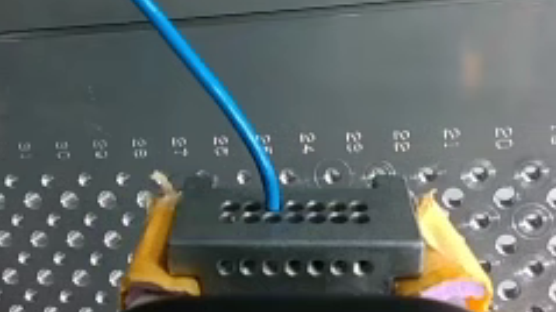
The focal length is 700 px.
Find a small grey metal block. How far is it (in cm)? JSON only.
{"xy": [338, 245], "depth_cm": 10.7}
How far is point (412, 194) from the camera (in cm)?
29.3
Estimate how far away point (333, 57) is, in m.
0.289
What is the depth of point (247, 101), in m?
0.303
